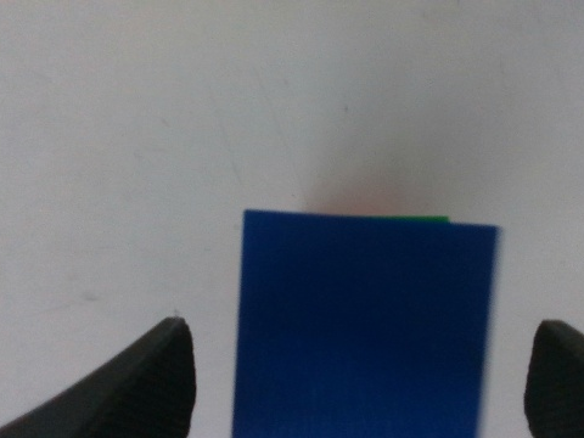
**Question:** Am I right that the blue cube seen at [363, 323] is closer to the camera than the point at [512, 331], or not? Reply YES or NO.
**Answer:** YES

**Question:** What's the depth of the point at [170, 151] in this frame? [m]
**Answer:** Around 0.270 m.

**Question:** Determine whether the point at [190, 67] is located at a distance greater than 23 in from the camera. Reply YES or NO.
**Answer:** NO

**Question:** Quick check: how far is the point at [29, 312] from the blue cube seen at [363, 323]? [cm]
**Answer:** I get 18.9 cm.

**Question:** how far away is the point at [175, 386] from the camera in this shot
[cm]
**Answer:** 11.2 cm, roughly.

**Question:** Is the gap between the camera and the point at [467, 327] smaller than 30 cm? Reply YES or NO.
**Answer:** YES

